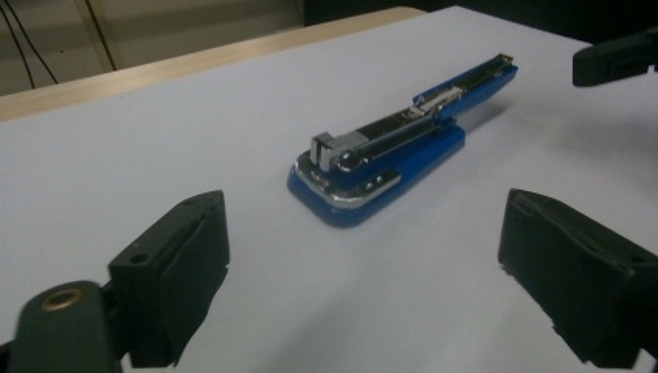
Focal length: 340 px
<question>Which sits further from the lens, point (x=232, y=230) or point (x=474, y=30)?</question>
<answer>point (x=474, y=30)</answer>
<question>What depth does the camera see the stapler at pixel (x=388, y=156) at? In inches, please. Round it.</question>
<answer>about 8 inches</answer>
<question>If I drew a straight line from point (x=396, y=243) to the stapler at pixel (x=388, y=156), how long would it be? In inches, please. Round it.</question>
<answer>about 2 inches</answer>
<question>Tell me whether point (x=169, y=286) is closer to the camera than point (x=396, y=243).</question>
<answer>yes</answer>
